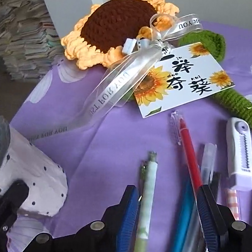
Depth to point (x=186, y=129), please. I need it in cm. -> Approximately 18.4 cm
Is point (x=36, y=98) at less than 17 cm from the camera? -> No
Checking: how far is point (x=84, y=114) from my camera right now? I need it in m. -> Approximately 0.226 m
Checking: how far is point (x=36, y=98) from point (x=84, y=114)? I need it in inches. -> Approximately 5.3 in
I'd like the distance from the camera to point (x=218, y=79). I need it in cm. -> Approximately 18.8 cm
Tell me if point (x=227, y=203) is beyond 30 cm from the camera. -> No
